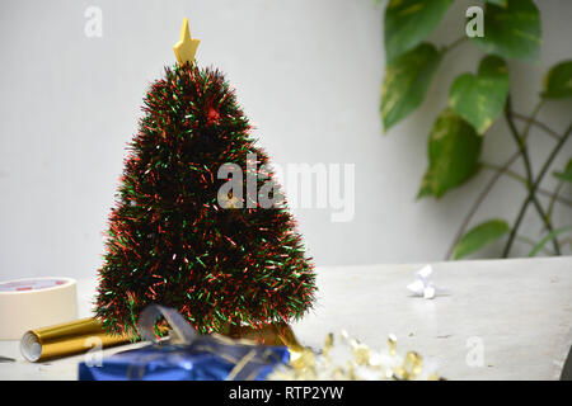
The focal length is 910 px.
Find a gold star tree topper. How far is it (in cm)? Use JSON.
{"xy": [186, 46], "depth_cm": 84.6}
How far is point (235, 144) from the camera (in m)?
0.82
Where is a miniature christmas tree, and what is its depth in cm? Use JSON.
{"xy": [197, 217], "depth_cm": 79.0}
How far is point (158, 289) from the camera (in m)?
0.79
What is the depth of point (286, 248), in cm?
81.1
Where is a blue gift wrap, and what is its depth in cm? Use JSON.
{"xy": [188, 362], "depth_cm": 69.6}
